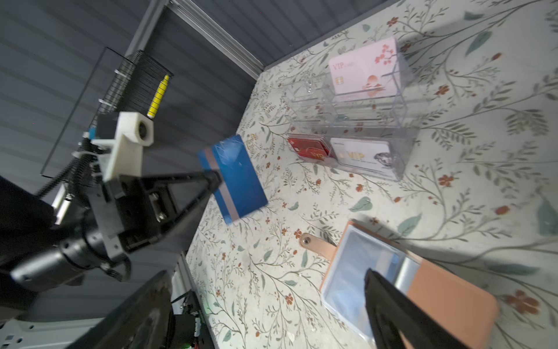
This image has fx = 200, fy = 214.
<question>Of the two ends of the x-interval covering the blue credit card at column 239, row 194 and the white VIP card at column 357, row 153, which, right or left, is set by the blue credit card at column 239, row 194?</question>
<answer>Left</answer>
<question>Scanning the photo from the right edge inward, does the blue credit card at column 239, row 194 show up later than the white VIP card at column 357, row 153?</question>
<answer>Yes</answer>
